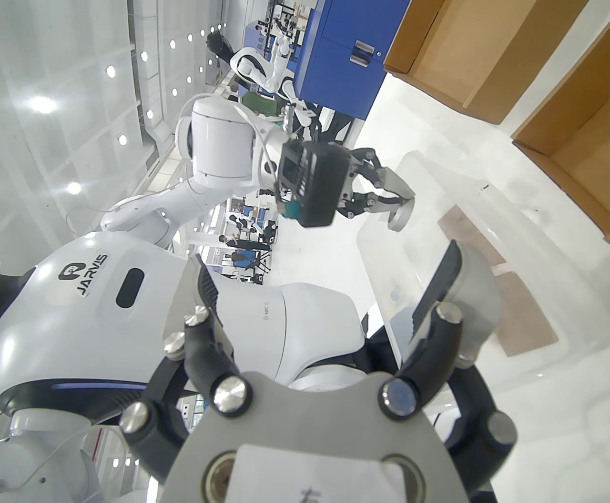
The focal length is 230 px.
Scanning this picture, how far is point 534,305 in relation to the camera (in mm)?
246

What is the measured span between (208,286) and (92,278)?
335 millimetres

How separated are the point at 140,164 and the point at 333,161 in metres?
6.02

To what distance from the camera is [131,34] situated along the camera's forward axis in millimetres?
3614

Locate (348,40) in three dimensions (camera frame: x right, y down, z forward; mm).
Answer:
(171, -972, 1057)

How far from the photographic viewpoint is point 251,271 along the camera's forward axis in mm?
4028

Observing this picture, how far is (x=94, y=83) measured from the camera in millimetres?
3231

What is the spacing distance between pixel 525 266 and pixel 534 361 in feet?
0.35

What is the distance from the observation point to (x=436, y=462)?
0.05m

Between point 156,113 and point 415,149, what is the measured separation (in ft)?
19.80

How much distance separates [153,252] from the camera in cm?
40.3

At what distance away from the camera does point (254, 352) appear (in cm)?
42.0

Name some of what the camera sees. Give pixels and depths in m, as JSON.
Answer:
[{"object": "white label", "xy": [308, 471], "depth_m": 0.046}]

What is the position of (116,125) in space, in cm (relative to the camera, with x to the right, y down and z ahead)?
(-365.5, -218.7, 394.0)

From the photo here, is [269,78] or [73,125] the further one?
[73,125]

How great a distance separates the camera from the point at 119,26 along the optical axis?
3.25 metres

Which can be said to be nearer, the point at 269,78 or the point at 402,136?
the point at 402,136

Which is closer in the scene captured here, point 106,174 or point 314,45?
point 314,45
